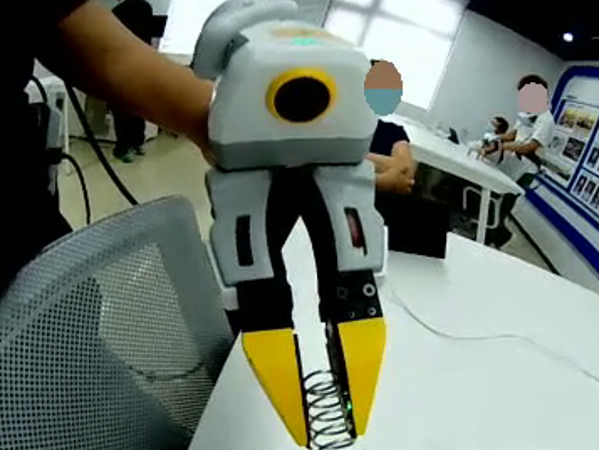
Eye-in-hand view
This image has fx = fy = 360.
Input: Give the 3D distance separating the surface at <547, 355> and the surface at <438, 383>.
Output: 0.26 m.
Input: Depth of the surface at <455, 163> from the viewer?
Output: 1.98 m.
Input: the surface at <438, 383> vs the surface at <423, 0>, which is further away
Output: The surface at <423, 0>.
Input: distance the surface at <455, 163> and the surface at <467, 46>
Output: 2.97 m.
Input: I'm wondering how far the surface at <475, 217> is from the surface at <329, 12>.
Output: 3.43 m.
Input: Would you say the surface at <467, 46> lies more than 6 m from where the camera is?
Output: No.
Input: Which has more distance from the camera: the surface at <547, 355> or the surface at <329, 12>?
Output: The surface at <329, 12>.
